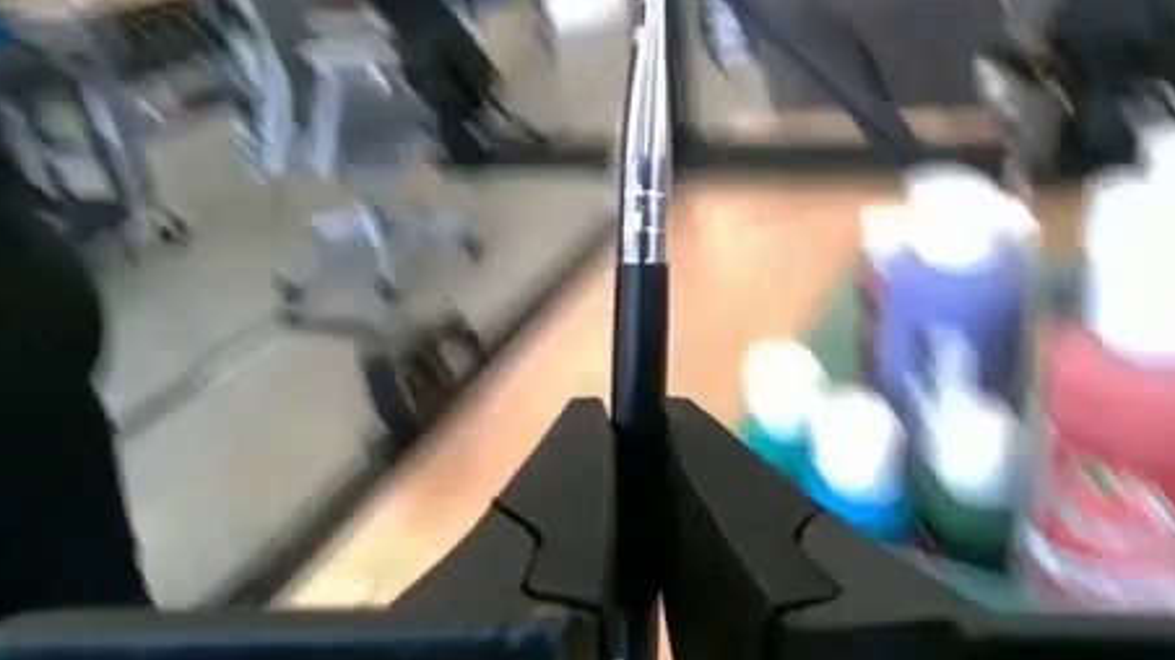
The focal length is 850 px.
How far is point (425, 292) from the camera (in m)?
2.646
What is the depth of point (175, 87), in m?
3.794
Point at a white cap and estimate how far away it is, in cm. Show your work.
Pixel: (783, 367)
Edge pixels: (744, 388), (825, 388)
Size in the image = 825 - 744 = 81 px
Actual size ≈ 3.0 cm
Depth = focal length × actual size / size in the image = 850 × 3.0 / 81 = 31.5 cm
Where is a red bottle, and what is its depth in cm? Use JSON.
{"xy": [1142, 375], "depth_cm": 21.8}
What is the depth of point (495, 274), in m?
2.689
